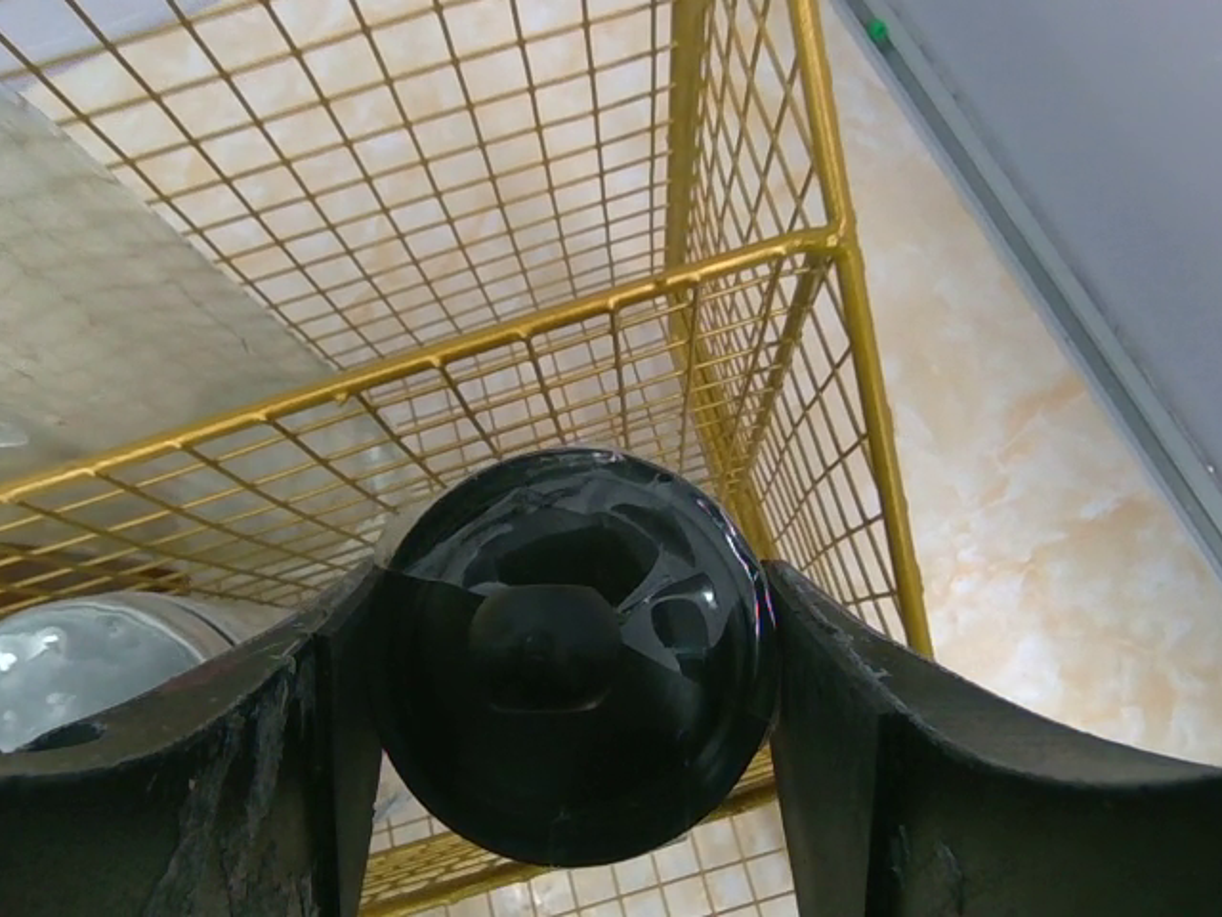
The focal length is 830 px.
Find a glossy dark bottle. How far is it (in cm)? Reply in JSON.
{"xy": [577, 635], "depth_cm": 11.7}
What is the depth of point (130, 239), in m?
0.136
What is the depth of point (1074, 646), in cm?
29.3
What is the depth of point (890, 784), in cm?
8.1
